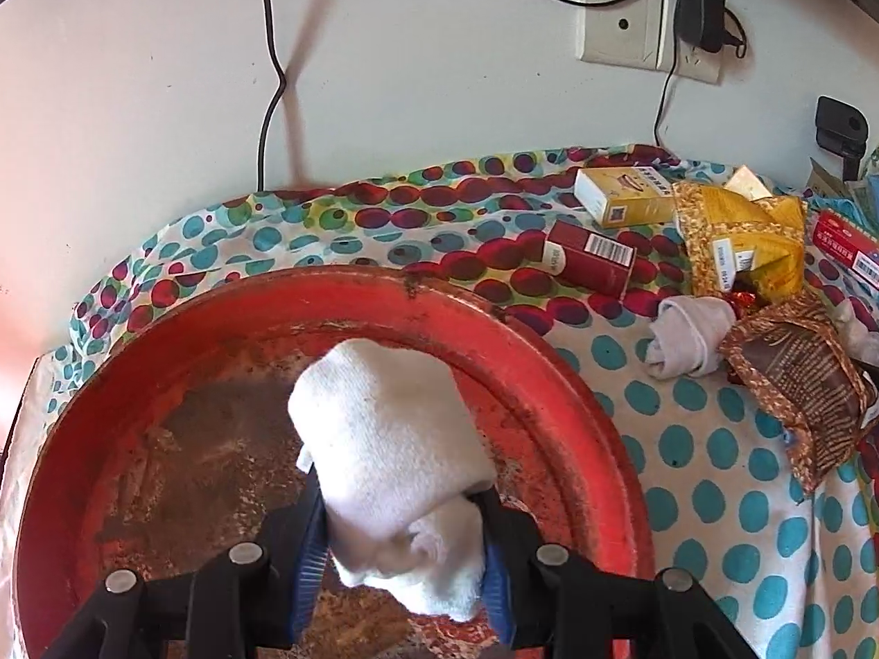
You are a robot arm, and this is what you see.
From the image, the width of the white cloth near (x=383, y=423) is estimated at 4.0 centimetres.
The small box near (x=618, y=197) has a depth from the camera of 29.2 centimetres.
As for the white cloth near (x=383, y=423) and the rusty red tray near (x=168, y=457), the farther away is the rusty red tray.
